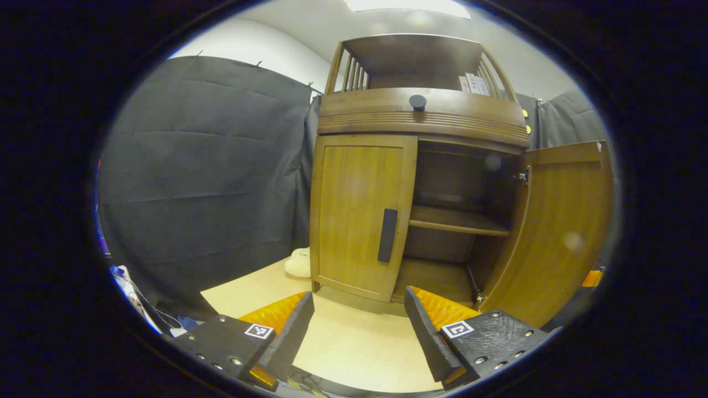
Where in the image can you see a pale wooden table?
(354, 348)

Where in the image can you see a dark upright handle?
(388, 235)

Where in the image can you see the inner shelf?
[459,220]

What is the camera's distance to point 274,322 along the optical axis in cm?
7.1

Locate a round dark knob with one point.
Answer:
(417,101)

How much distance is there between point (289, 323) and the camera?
0.073m
